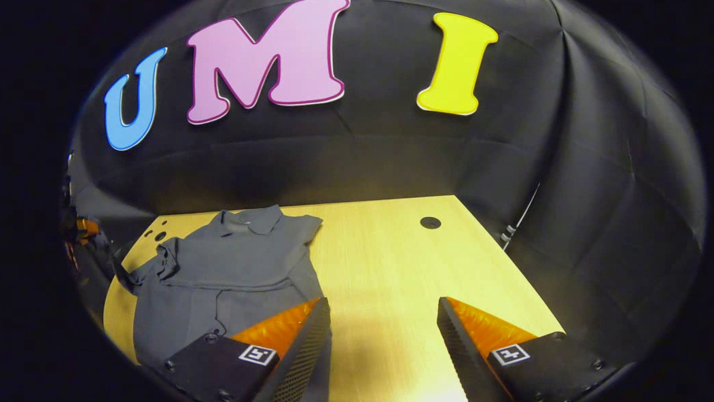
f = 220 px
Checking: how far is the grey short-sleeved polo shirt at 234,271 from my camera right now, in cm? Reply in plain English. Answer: Measured from the camera, the grey short-sleeved polo shirt at 234,271 is 36.8 centimetres away.
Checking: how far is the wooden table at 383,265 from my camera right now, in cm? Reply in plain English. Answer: The z-distance from the camera to the wooden table at 383,265 is 41.1 centimetres.
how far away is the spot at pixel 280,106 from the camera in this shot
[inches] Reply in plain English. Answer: The spot at pixel 280,106 sits 15.6 inches from the camera.
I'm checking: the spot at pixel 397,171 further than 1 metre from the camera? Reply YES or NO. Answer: NO
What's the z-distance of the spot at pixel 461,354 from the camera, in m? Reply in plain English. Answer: In camera coordinates, the spot at pixel 461,354 has a depth of 0.071 metres.
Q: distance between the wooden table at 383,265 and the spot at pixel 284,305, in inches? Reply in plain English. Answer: The distance of the wooden table at 383,265 from the spot at pixel 284,305 is about 8.3 inches.
